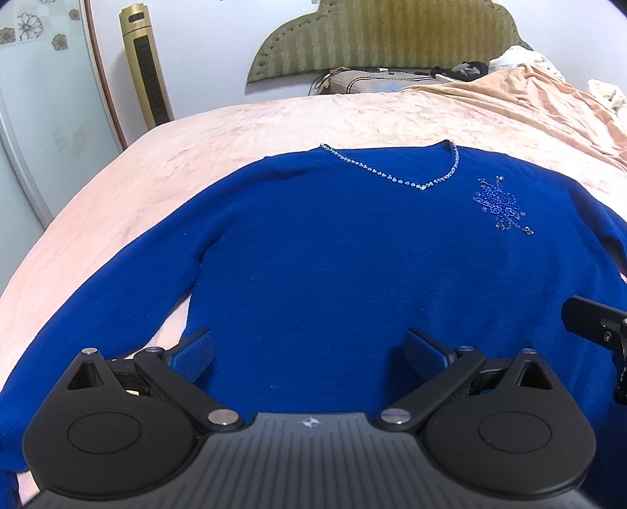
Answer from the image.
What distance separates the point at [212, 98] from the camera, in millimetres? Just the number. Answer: 1246
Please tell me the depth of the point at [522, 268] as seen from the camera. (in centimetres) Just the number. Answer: 19.7
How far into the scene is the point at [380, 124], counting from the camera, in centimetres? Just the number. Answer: 46.2
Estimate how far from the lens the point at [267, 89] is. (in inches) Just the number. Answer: 50.5
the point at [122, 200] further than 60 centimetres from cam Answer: No
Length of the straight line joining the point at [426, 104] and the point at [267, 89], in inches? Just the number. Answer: 39.4
